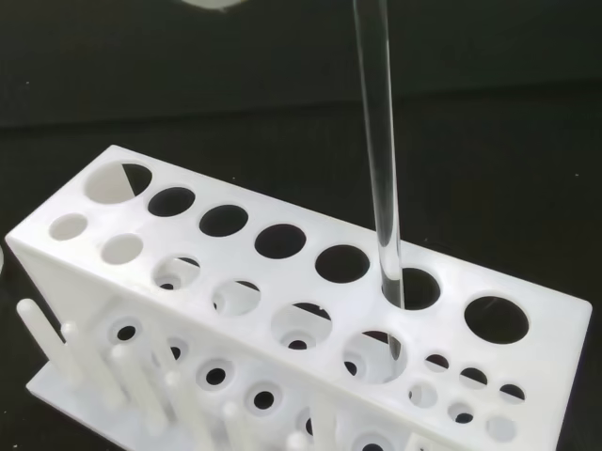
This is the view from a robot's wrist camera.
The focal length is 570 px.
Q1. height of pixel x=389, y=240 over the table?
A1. About 11.4 centimetres

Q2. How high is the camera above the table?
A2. About 25.9 centimetres

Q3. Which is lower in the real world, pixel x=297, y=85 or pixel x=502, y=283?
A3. Pixel x=297, y=85

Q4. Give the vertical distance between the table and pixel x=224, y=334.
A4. About 8.7 centimetres

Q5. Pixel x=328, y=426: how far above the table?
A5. About 5.1 centimetres

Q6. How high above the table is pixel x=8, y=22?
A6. About 0.0 centimetres

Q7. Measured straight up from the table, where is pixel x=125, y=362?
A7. About 6.7 centimetres

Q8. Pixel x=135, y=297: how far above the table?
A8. About 8.5 centimetres

